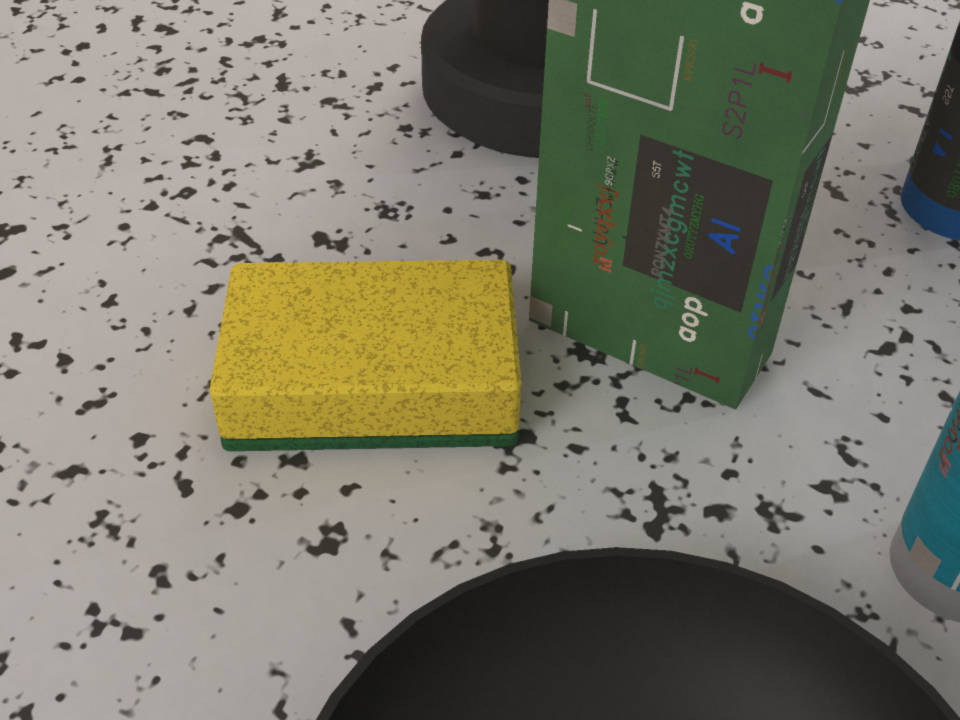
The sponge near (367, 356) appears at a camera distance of 404mm.
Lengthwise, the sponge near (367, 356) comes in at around 107mm.
